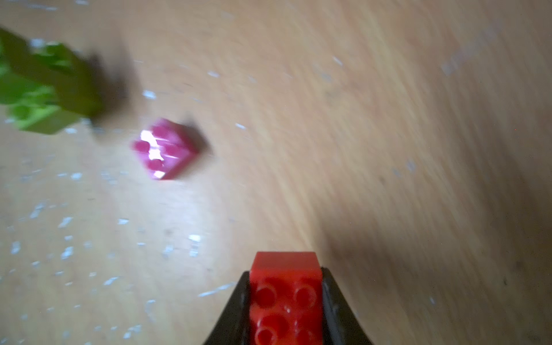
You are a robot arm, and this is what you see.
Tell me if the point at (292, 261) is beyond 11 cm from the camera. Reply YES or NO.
NO
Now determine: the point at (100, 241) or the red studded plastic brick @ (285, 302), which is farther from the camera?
the point at (100, 241)
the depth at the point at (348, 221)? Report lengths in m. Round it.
0.14 m
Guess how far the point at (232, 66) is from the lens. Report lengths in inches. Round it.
6 in
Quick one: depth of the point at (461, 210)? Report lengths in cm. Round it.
14 cm
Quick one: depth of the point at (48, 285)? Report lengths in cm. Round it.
16 cm
